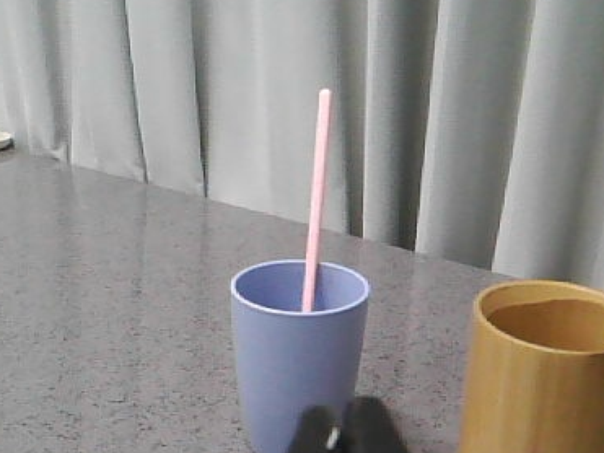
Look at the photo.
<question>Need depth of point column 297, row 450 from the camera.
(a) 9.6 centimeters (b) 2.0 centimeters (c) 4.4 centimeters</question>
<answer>(a)</answer>
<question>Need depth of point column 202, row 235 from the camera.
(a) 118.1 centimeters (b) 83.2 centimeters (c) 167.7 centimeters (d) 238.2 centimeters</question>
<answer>(b)</answer>
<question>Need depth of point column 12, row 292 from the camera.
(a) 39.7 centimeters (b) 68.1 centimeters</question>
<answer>(b)</answer>
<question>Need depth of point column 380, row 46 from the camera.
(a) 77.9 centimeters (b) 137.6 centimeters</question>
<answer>(a)</answer>
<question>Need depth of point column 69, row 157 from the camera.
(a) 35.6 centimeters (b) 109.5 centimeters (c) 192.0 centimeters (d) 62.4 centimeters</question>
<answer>(b)</answer>
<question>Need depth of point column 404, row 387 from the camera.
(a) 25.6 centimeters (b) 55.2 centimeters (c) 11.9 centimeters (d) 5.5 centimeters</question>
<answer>(b)</answer>
